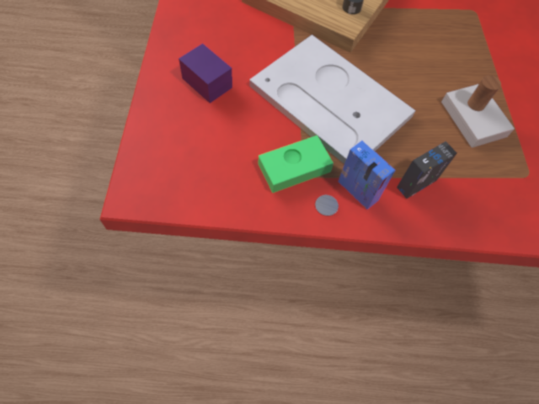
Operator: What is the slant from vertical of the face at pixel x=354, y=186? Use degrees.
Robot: 0 degrees
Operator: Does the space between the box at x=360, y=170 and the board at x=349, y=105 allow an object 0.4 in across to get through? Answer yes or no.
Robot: no
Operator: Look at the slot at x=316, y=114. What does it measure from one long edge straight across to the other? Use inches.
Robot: 1.2 in
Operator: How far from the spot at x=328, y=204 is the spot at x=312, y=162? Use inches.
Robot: 1.9 in
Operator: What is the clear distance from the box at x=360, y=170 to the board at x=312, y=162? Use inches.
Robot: 0.5 in
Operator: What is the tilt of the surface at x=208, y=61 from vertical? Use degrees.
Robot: 90 degrees
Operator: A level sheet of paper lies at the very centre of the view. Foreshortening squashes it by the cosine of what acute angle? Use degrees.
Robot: 27 degrees
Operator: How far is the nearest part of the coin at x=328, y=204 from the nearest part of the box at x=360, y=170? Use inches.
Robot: 0.7 in
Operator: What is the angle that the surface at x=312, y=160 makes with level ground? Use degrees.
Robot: 0 degrees
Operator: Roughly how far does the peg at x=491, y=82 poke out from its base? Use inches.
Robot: 1.4 in
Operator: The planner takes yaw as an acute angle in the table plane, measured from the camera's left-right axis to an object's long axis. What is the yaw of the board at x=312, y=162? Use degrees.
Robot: 24 degrees
